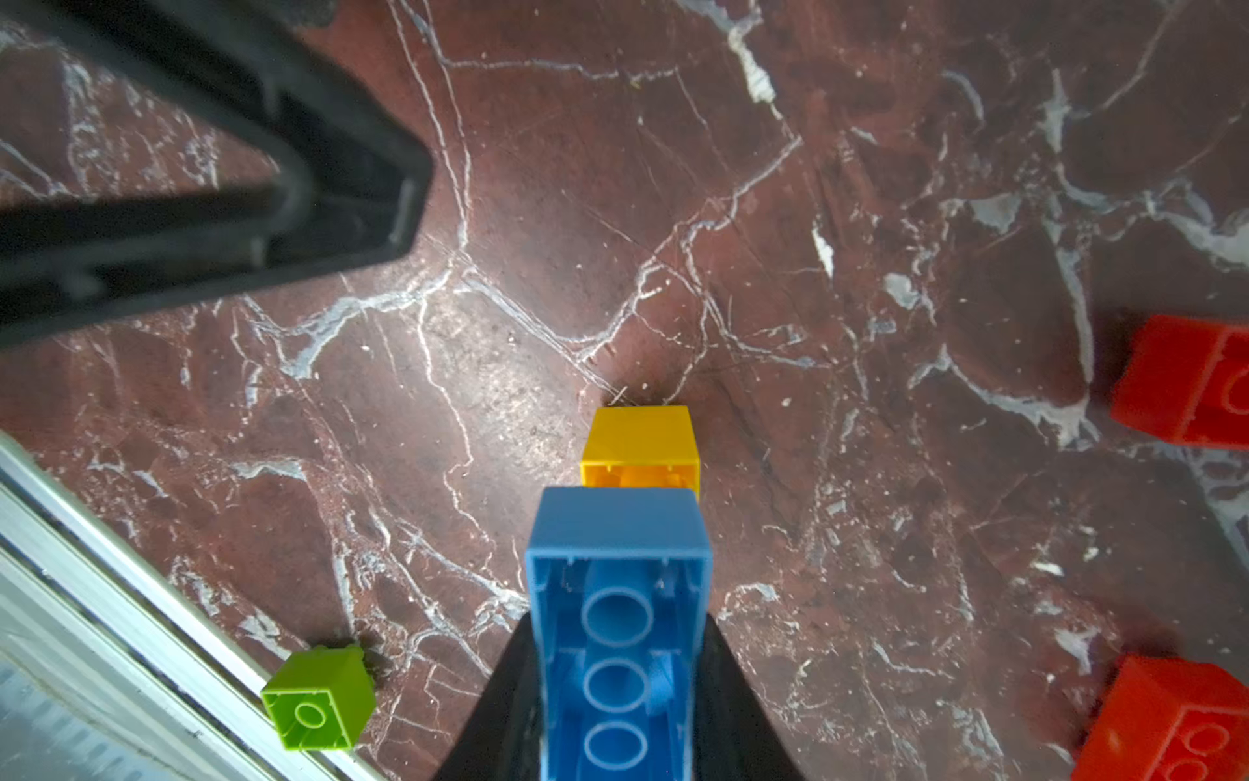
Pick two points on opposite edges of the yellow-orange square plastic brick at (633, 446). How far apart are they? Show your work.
Actual size: about 3.2 cm
Endpoints: (586, 441), (698, 453)
Size in pixels = sqrt((698 - 586)^2 + (453 - 441)^2) = 113 px
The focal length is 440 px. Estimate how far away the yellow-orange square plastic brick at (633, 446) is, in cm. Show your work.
Depth = focal length * actual size / size in pixels = 440 * 3.2 / 113 = 12.5 cm
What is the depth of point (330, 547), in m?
0.185
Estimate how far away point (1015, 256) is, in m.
0.134
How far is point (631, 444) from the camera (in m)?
0.126
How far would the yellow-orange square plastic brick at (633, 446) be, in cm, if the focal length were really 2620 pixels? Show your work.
Depth = focal length * actual size / size in pixels = 2620 * 3.2 / 113 = 74.2 cm
